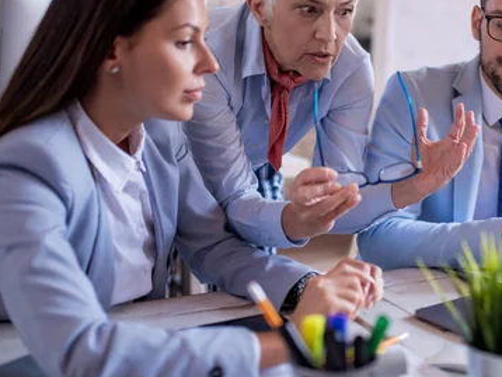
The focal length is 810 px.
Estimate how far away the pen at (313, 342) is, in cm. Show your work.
Opposite edges: (318, 313), (316, 366)
Actual size across the line of sight ≈ 5.1 cm
Size in pixels = sqrt((318 - 316)^2 + (366 - 313)^2) = 53 px
Depth = focal length * actual size / size in pixels = 810 * 5.1 / 53 = 77.9 cm
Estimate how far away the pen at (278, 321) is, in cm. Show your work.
Opposite edges: (251, 281), (310, 368)
Actual size across the line of sight ≈ 10.2 cm
Size in pixels = sqrt((310 - 251)^2 + (368 - 281)^2) = 105 px
Depth = focal length * actual size / size in pixels = 810 * 10.2 / 105 = 78.7 cm
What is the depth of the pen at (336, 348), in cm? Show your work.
Opposite edges: (334, 331), (334, 371)
Actual size across the line of sight ≈ 3.8 cm
Size in pixels = 371 - 331 = 40 px
Depth = focal length * actual size / size in pixels = 810 * 3.8 / 40 = 77.0 cm
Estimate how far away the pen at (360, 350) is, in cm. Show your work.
Opposite edges: (360, 335), (361, 367)
Actual size across the line of sight ≈ 3.1 cm
Size in pixels = sqrt((361 - 360)^2 + (367 - 335)^2) = 32 px
Depth = focal length * actual size / size in pixels = 810 * 3.1 / 32 = 78.5 cm
